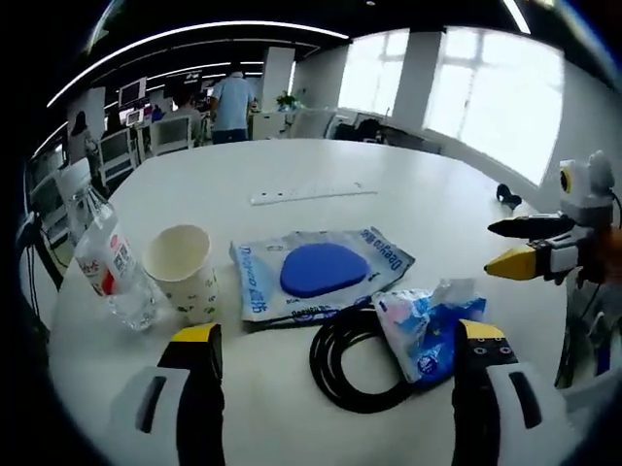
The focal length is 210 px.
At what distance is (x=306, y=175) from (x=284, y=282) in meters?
0.364

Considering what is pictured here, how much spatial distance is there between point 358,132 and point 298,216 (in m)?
2.399

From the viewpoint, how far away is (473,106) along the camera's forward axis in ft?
5.272

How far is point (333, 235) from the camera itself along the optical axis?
0.982 feet

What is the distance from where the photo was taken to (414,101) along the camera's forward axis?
2251 mm

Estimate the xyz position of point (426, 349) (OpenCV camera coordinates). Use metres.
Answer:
(0.086, 0.099, 0.152)

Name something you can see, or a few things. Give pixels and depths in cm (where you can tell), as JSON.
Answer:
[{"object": "blue-white packet", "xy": [428, 325]}, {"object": "paper cup", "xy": [182, 272]}, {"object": "coiled black cable", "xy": [350, 361]}, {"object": "clear water bottle", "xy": [102, 262]}, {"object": "white power strip", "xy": [311, 192], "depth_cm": 43.1}]

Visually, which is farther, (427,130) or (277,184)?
(427,130)

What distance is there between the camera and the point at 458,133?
1.928m

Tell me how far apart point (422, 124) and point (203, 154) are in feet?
8.839

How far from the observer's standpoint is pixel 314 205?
0.389 m

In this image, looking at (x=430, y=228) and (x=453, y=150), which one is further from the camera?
(x=453, y=150)

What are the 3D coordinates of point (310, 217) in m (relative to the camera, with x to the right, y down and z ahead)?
(-0.035, -0.037, 0.351)

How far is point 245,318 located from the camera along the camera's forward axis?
0.552ft

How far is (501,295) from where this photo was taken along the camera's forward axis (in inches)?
10.10

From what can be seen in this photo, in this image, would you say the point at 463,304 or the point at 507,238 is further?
the point at 507,238

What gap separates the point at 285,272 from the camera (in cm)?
22.7

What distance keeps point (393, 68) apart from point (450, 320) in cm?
373.3
